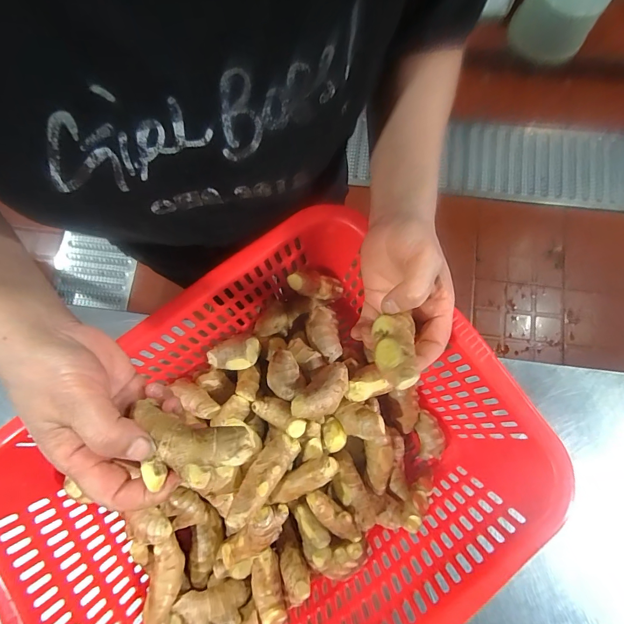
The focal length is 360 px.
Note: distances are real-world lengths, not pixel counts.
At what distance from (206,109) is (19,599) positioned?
1.294ft

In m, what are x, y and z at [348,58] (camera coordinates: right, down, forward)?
(0.022, -0.155, 0.221)

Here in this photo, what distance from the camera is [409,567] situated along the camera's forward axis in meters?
0.322

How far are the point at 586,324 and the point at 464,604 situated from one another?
1.323m

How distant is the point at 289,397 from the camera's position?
1.200 ft

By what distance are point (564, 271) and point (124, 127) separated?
1.479m

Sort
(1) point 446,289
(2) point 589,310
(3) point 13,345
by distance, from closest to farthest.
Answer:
(3) point 13,345, (1) point 446,289, (2) point 589,310

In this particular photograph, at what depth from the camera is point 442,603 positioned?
0.909 ft

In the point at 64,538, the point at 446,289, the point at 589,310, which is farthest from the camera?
the point at 589,310

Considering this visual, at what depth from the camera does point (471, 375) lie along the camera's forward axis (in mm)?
316

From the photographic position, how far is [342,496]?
1.168ft

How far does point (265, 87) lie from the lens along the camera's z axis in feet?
0.700

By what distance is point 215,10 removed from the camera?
0.185 meters

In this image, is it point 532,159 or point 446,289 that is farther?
point 532,159

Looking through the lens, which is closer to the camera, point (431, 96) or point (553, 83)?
point (431, 96)

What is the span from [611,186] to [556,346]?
25.65 inches

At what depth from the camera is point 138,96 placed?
20.8 cm

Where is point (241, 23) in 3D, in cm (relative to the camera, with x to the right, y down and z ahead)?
(-3.7, -15.0, 18.9)

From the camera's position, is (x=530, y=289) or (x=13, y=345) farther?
(x=530, y=289)

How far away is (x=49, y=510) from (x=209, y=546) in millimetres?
155

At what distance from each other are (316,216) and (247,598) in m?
0.383

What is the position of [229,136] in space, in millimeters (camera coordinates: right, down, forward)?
(-53, -113, 234)

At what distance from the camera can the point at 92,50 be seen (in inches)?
7.36
